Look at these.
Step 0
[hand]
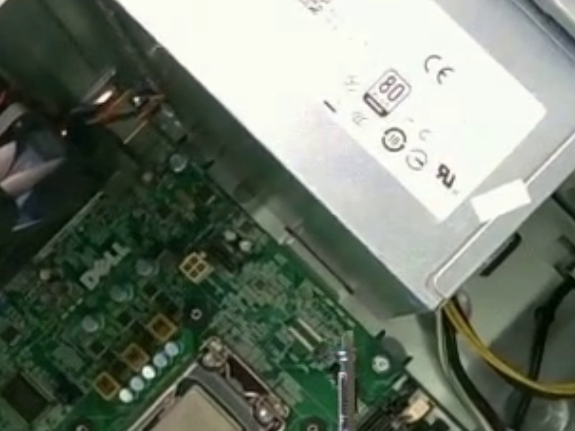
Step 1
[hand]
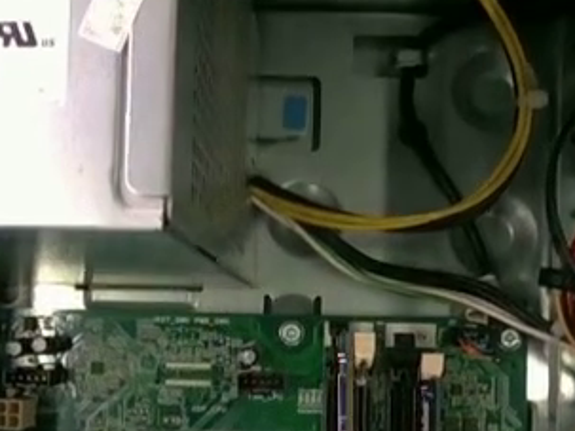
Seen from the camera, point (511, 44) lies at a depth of 212 mm.
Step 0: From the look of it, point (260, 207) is 352 mm from the camera.
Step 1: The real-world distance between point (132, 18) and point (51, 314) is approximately 161 mm.
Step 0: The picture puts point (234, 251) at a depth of 349 mm.
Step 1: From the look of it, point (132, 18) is 118 mm from the camera.
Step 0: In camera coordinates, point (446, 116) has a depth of 211 mm.
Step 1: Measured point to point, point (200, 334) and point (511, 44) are 131 mm apart.
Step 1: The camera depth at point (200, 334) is 251 mm.
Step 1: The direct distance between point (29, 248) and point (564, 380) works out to 181 mm.
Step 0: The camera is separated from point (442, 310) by 328 mm.
